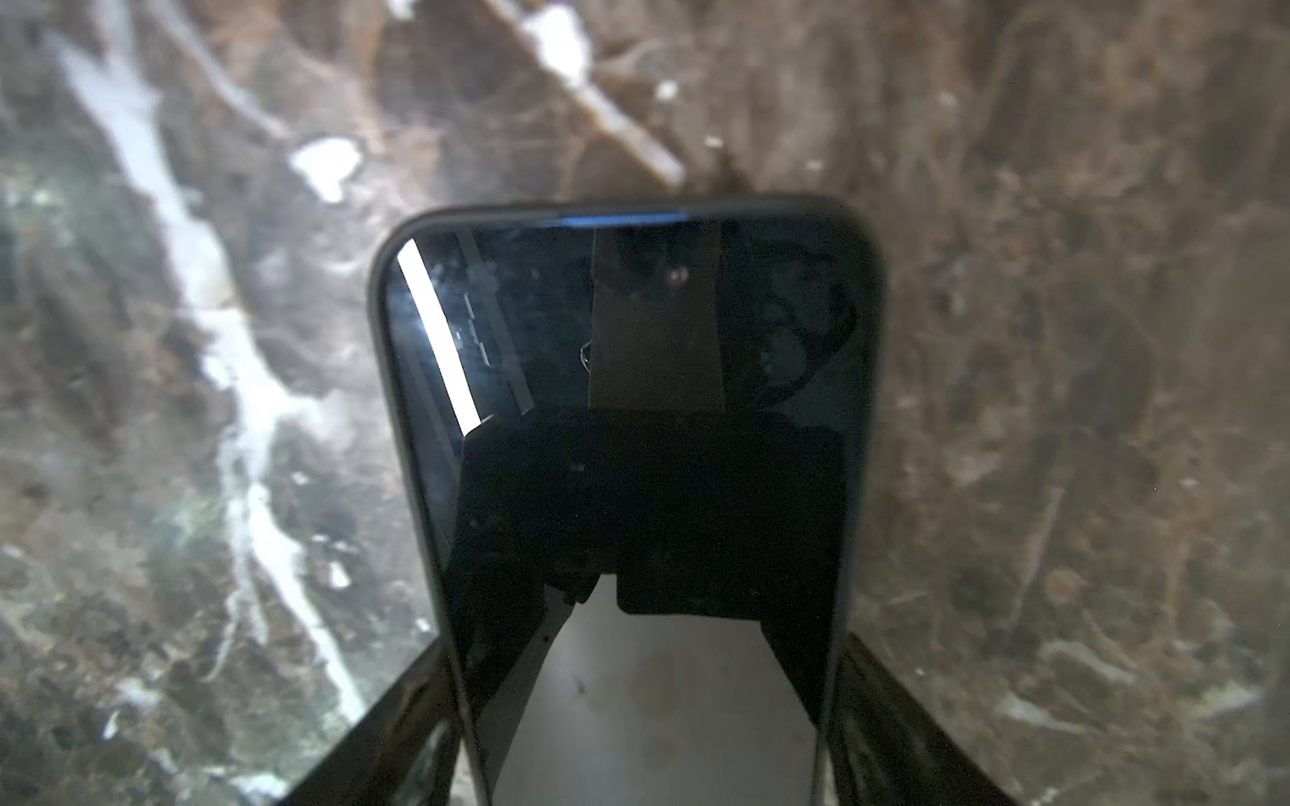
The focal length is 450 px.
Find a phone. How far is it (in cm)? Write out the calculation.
Position in the image: (629, 359)
Edge pixels: (412, 503), (859, 498)
Size in the image = √((859 - 412)² + (503 - 498)²) = 447 px
Physical size ≈ 8.5 cm
Depth = focal length × physical size / size in the image = 450 × 8.5 / 447 = 8.6 cm
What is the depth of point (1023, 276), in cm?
7.3
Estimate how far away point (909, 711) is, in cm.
6.9
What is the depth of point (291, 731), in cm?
10.4
